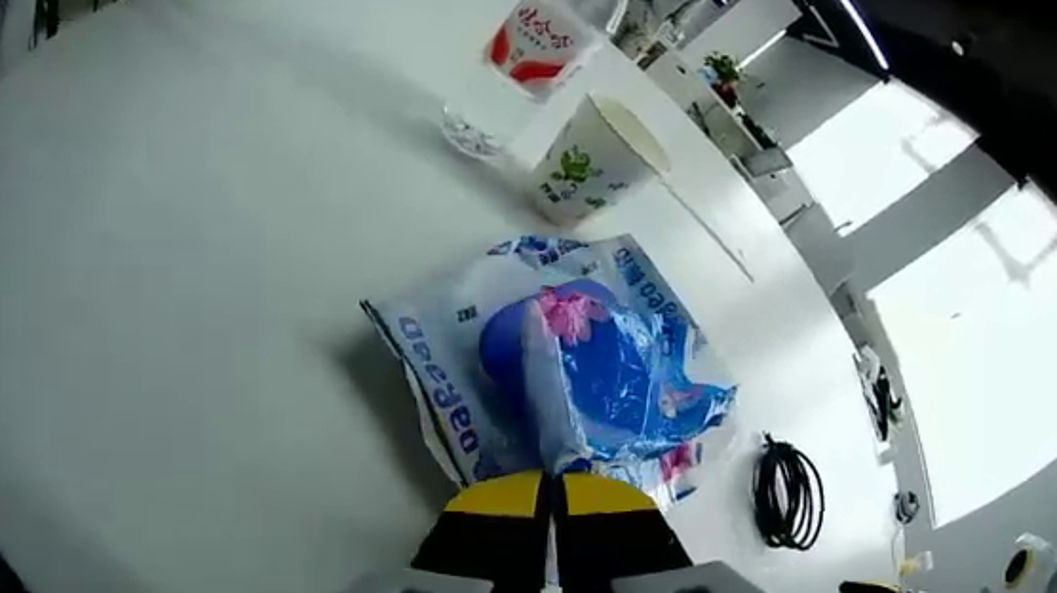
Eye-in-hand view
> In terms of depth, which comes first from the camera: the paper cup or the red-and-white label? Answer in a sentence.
Comparing how far the paper cup and the red-and-white label are from the camera, the nearer is the red-and-white label.
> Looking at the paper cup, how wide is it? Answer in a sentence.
Measured across, the paper cup comes to 59 mm.
